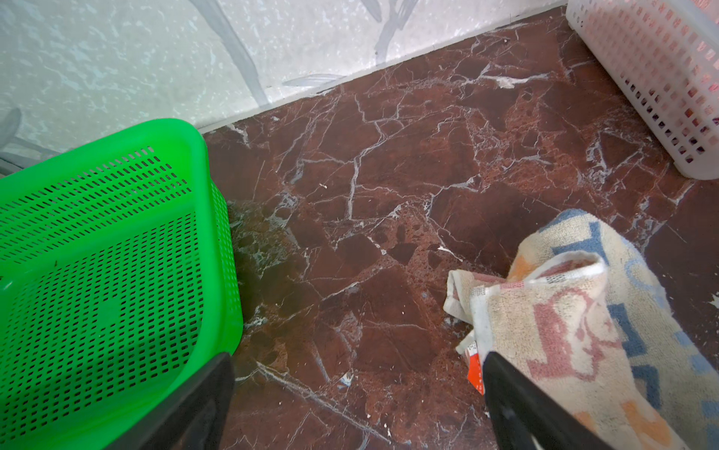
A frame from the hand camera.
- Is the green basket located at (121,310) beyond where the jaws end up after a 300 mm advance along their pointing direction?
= No.
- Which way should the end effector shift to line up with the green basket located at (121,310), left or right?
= left
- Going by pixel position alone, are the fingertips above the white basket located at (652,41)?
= No.
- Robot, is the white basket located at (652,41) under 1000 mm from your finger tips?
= Yes.
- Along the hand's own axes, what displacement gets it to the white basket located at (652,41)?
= Right by 295 mm, up by 127 mm, forward by 234 mm.
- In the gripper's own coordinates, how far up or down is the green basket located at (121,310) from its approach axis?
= Down by 123 mm.
